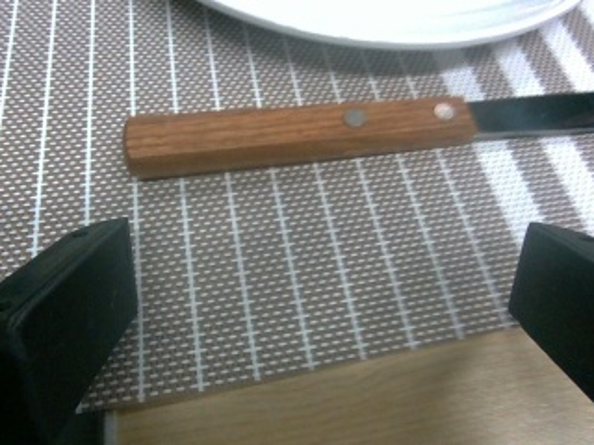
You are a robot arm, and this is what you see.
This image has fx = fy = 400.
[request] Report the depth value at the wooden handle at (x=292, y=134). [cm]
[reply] 10.8 centimetres
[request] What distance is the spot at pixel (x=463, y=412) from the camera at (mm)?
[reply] 93 millimetres
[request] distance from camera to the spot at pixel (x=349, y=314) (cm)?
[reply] 10.0 centimetres
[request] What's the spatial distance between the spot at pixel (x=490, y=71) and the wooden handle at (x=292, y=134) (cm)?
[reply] 8.0 centimetres
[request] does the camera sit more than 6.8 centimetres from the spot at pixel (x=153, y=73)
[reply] yes
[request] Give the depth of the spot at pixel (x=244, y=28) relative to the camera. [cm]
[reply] 13.8 centimetres
